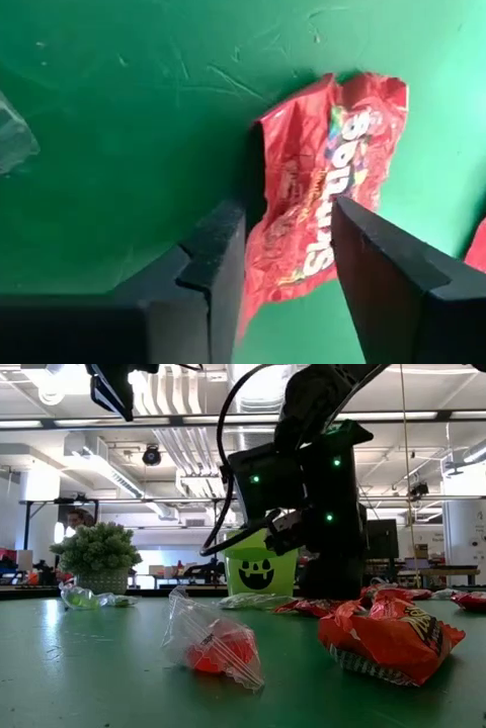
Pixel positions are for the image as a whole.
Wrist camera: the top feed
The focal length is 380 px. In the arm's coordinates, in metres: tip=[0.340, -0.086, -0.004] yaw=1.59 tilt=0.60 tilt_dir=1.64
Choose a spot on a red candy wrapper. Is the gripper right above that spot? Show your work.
Red candy wrapper: pixel (323, 198)
Where the gripper would land: (296, 217)
Error right in the picture: about 0.006 m
Error up in the picture: about 0.006 m
Picture right, in the arm's axes = (cos(yaw), sin(yaw)) = (cos(1.59), sin(1.59)) = (-0.019, 1.000)
Picture up, in the arm's axes = (-sin(yaw), cos(yaw)) = (-1.000, -0.019)
Move = error right * picture right + error up * picture up = 0.006 * (-0.019, 1.000) + 0.006 * (-1.000, -0.019) = (-0.006, 0.006) m
Target = tip + move = (0.340, -0.086) + (-0.006, 0.006) = (0.334, -0.080) m
Distance to move = sqrt((-0.006)^2 + 0.006^2) = 0.008 m
Lined up (within 0.02 m)? 0.008 < 0.02, so yes
